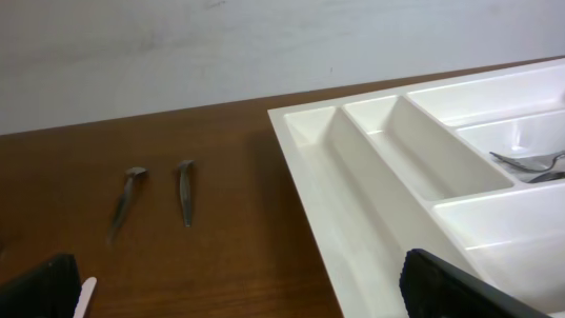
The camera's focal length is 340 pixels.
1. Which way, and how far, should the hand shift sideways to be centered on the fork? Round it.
0.31 m to the right.
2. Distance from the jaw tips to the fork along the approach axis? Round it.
0.24 m.
